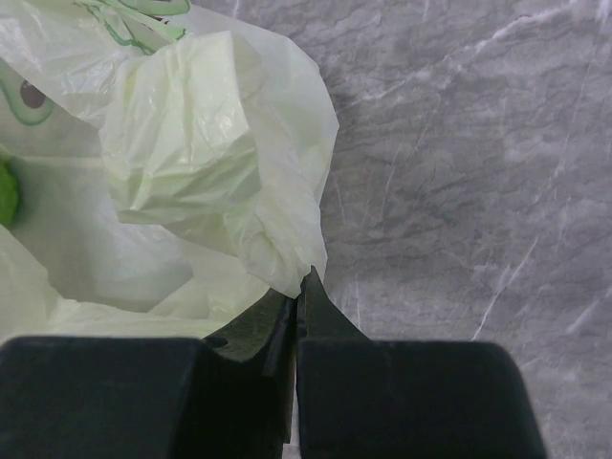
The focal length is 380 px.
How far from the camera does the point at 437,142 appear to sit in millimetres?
229

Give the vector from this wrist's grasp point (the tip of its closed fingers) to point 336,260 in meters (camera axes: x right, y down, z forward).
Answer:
(0.020, 0.003, 0.098)

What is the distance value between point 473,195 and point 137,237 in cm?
23.8

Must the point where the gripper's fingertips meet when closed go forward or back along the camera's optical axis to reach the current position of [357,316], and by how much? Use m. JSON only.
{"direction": "forward", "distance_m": 0.097}

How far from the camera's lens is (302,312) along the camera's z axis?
9.7cm

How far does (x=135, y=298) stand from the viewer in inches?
11.36

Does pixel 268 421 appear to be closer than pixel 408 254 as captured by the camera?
Yes

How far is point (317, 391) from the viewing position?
0.031 meters

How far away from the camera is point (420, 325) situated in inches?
9.31

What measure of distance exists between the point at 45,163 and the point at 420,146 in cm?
29.2

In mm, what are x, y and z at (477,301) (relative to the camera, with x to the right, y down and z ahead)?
(100, 45, 227)

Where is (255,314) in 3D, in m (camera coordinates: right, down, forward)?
(-0.015, 0.022, 0.094)

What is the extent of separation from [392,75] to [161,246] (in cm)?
20.1

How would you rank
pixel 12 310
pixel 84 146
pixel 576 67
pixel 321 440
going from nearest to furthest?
pixel 321 440 → pixel 576 67 → pixel 12 310 → pixel 84 146

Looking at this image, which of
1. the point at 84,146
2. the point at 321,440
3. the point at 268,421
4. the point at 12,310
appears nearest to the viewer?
the point at 321,440

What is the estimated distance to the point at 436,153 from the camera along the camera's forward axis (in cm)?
22.9

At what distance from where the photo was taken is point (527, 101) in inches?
8.48

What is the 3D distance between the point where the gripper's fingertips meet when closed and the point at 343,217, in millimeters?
102

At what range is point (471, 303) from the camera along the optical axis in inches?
8.99

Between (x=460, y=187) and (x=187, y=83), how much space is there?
17.0cm

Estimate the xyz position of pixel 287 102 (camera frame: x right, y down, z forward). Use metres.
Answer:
(-0.015, -0.071, 0.214)

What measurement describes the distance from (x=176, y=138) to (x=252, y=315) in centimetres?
5.8

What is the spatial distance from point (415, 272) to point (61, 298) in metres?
0.261

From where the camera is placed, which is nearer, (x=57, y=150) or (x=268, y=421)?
(x=268, y=421)

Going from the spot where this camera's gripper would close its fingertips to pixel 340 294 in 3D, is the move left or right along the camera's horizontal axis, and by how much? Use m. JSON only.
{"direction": "right", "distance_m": 0.023}

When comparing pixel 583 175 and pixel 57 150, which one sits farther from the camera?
pixel 57 150

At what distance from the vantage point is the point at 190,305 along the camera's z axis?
276 millimetres
